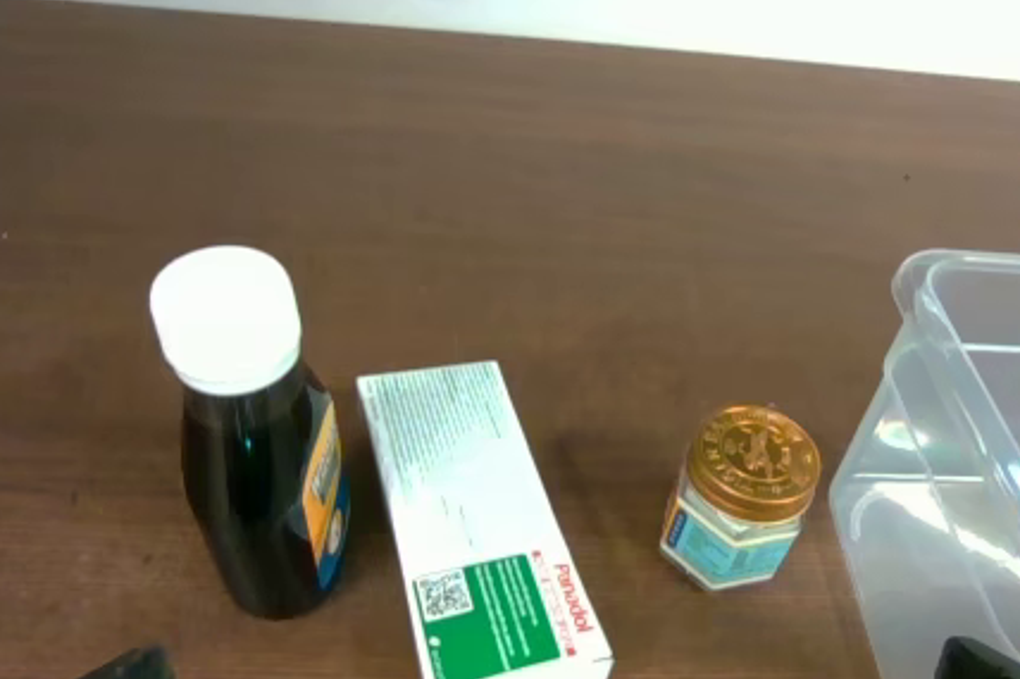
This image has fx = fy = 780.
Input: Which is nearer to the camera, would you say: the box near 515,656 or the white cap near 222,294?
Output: the white cap
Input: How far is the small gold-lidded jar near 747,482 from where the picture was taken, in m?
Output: 0.228 m
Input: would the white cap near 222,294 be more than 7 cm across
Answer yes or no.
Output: no
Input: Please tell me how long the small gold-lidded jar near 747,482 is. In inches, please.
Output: 2.4 in
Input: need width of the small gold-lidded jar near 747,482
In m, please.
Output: 0.038 m
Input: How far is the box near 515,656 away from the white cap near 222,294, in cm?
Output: 11.7 cm
